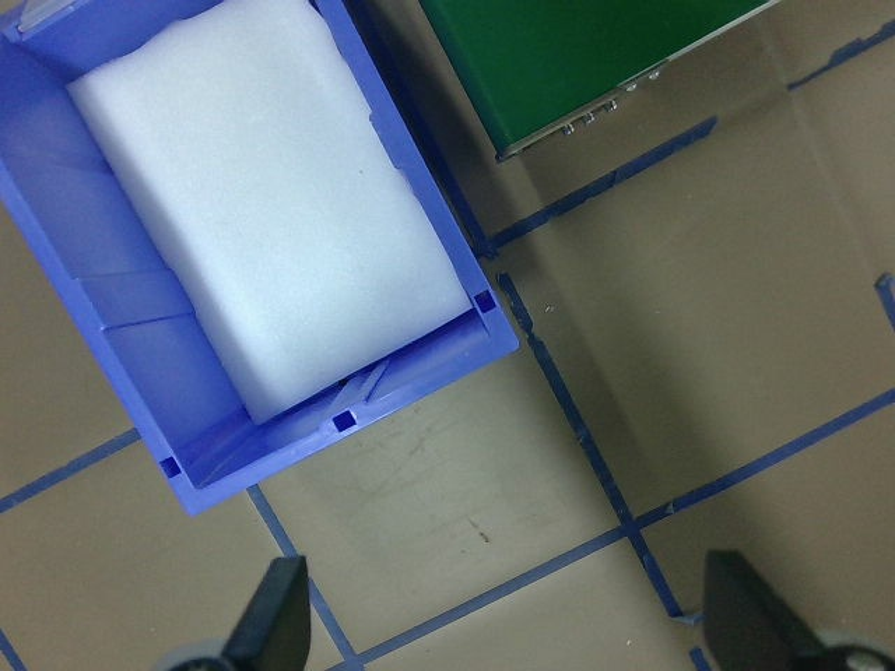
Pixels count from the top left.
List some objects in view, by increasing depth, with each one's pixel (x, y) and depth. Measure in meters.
- blue plastic bin: [136, 318]; 0.373 m
- white foam sheet: [241, 137]; 0.429 m

